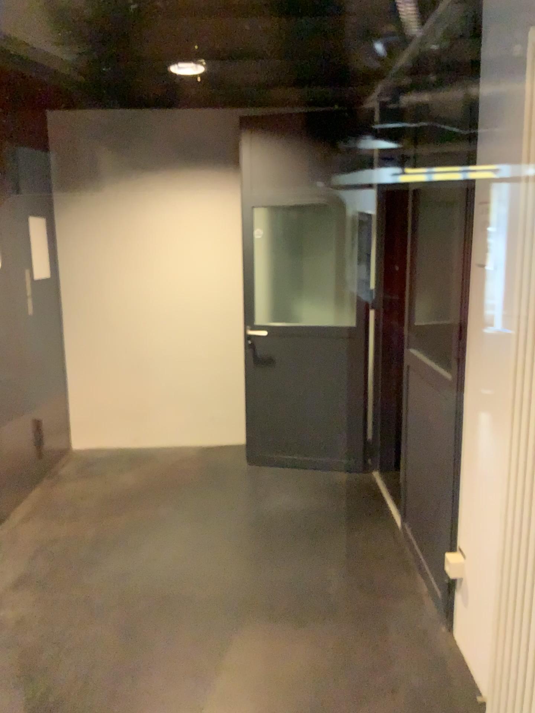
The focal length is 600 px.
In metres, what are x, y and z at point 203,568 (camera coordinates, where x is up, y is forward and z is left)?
(-1.09, 2.98, 0.31)

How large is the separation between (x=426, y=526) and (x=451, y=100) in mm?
1804

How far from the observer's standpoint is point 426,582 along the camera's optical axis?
272 centimetres

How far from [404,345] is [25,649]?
88.7 inches

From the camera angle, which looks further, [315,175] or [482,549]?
[315,175]

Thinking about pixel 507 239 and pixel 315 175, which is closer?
pixel 507 239

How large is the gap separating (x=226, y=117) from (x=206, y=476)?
260 cm

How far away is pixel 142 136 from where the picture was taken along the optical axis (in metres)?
4.42

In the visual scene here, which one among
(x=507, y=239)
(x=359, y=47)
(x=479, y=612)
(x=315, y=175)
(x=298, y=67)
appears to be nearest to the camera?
(x=507, y=239)

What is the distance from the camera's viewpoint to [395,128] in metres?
3.13

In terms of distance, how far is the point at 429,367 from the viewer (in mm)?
2754

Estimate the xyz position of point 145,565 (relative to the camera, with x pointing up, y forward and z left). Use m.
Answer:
(-1.10, 3.05, 0.62)

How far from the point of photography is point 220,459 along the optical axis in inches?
177

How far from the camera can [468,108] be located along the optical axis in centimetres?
219

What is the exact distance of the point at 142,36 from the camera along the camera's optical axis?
2857mm

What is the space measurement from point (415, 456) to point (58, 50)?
8.84ft

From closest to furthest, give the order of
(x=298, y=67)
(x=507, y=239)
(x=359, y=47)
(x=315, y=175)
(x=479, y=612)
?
(x=507, y=239), (x=479, y=612), (x=359, y=47), (x=298, y=67), (x=315, y=175)

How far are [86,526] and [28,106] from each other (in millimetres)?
2628

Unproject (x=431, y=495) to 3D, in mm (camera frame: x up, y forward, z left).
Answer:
(-645, 2627, -725)

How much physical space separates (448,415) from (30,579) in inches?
84.6

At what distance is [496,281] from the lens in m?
1.96

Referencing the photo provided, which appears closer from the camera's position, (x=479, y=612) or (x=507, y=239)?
(x=507, y=239)

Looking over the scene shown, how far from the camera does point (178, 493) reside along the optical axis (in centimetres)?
388
